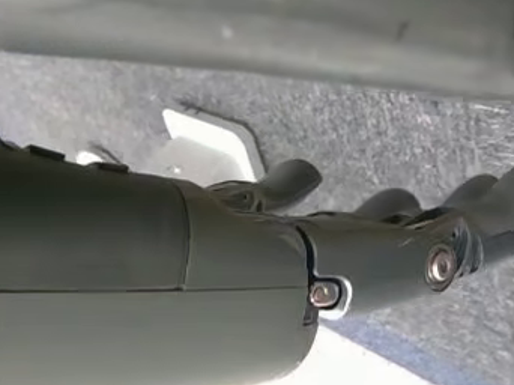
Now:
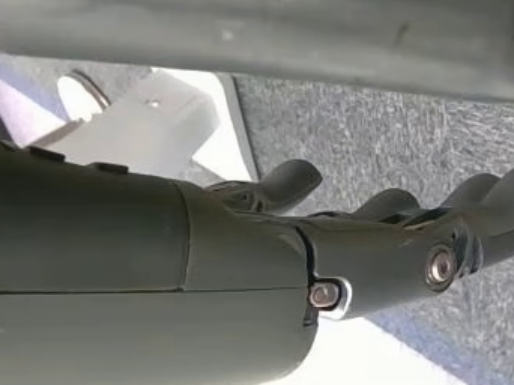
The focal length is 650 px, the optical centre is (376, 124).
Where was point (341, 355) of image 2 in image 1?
out of view
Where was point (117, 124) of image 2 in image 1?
hidden
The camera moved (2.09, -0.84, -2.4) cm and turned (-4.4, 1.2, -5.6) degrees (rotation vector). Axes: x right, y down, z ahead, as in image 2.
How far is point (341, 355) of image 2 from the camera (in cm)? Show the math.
In image 1: out of view, so can't triangulate
Depth by eye ≈ 179.9 cm
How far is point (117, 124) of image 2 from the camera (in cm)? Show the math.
In image 1: hidden, so can't triangulate
Depth by eye ≈ 153.9 cm
